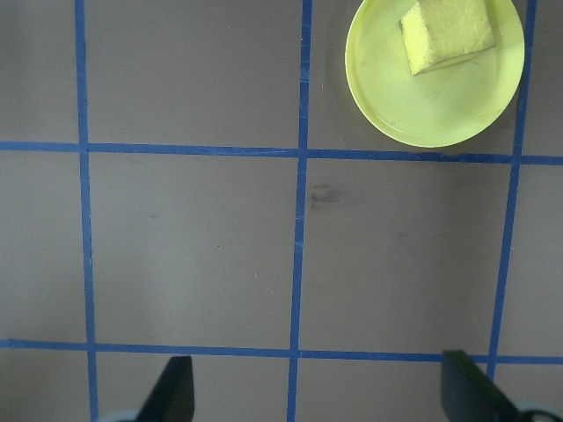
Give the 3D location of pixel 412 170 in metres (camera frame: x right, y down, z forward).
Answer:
(0.141, -0.045, 0.452)

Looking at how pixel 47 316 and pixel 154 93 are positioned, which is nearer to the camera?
pixel 154 93

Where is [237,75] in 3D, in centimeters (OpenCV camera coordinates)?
(-5.1, -14.6, 43.7)

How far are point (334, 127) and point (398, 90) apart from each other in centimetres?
7.7

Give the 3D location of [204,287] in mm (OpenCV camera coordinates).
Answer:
(-94, 90, 476)

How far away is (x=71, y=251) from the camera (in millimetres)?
470

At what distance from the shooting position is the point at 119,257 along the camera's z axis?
0.471m

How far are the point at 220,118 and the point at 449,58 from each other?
0.237 meters

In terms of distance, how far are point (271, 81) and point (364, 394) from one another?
0.386 meters

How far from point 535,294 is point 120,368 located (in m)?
0.502

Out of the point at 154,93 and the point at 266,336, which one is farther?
the point at 266,336

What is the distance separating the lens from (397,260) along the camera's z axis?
469mm

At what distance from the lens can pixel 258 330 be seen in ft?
1.589

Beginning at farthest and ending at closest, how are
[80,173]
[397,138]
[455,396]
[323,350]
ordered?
[323,350] > [80,173] > [397,138] > [455,396]

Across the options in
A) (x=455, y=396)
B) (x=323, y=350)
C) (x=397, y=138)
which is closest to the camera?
(x=455, y=396)

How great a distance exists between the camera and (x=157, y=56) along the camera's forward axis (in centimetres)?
43.5

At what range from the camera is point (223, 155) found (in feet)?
1.479

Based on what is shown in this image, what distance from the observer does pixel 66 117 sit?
0.446 meters

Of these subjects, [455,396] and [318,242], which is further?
[318,242]

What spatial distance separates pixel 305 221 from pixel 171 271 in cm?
16.6

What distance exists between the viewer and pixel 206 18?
0.428 meters

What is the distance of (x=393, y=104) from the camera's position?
0.438m

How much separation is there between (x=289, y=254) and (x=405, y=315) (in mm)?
156
